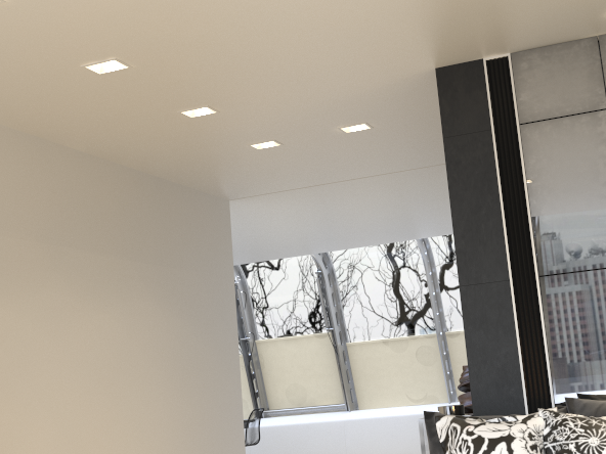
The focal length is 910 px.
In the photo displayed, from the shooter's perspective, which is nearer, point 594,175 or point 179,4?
point 179,4

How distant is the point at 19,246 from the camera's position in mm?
5846

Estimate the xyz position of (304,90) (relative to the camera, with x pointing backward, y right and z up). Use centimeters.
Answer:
(-559, 1, 84)

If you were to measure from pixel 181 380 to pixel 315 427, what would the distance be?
20.9 ft

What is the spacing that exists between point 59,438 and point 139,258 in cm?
161

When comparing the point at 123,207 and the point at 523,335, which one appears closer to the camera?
the point at 523,335

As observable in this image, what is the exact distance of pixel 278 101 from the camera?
5.77 meters

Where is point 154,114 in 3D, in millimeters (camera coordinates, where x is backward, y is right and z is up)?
(-5846, -943, 720)

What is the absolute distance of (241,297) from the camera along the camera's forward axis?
45.6 ft

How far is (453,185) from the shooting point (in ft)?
17.1

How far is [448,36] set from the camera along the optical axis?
4860 mm

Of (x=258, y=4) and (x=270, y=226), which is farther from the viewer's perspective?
(x=270, y=226)

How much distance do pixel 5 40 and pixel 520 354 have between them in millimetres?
3123

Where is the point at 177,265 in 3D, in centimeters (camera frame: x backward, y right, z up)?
(-756, -103, -31)

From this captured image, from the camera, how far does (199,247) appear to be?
26.0 feet

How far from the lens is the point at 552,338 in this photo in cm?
487

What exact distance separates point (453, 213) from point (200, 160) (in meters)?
2.53

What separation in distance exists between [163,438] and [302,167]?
2.40m

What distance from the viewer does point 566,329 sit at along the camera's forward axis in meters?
4.85

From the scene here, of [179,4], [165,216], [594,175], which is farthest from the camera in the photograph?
[165,216]

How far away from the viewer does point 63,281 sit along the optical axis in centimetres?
620

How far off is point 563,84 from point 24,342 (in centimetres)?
360

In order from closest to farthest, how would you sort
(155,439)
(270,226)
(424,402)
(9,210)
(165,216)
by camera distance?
(9,210) → (155,439) → (165,216) → (270,226) → (424,402)
